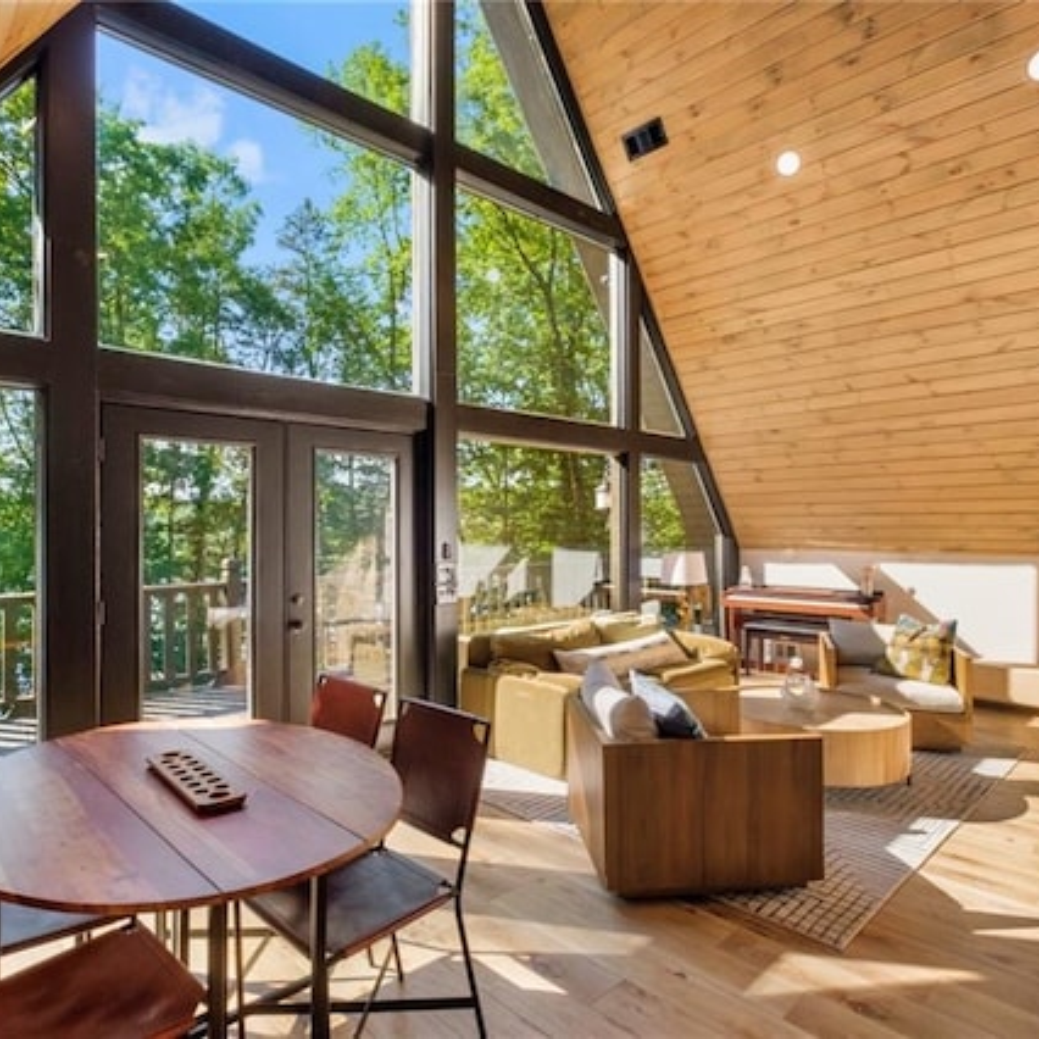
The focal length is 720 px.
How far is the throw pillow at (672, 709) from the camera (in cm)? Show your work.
Opposite edges: (630, 673), (706, 736)
Real size ≈ 38.6 cm
Size in the image = √((706 - 630)² + (736 - 673)²) = 99 px
Depth = focal length × real size / size in the image = 720 × 38.6 / 99 = 280.7 cm
